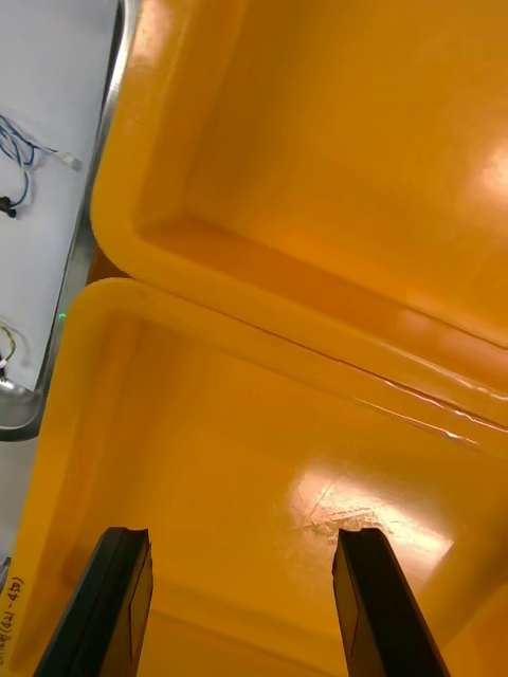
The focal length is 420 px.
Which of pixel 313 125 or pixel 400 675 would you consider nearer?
pixel 400 675

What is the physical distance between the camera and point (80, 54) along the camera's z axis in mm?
189

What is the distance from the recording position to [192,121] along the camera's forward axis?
178 millimetres

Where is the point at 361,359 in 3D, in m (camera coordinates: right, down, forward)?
(0.047, 0.008, 0.168)

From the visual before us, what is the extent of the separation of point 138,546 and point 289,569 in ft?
0.82

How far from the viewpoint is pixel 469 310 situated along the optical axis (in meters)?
0.22

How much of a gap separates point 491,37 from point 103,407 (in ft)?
0.84

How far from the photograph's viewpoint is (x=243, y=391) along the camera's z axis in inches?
9.94

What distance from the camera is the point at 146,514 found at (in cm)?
29.6

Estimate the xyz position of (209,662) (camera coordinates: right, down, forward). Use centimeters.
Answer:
(-2.8, 25.3, 32.1)

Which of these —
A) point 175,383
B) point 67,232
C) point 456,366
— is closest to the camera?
point 456,366

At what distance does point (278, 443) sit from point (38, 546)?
0.15m

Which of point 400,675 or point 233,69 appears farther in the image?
point 233,69

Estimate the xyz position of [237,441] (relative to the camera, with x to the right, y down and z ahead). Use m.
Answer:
(-0.005, 0.066, 0.267)

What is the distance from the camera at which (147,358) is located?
249 millimetres

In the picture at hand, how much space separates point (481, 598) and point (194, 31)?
38.7 cm

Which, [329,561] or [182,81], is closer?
[182,81]

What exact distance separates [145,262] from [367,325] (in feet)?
0.31

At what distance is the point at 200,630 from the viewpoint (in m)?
0.34

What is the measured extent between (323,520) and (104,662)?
0.793ft

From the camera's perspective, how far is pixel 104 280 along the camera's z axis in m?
0.16

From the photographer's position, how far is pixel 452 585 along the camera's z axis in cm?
29.9

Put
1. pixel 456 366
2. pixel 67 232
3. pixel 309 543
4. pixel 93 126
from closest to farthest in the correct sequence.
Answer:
pixel 456 366 → pixel 93 126 → pixel 67 232 → pixel 309 543
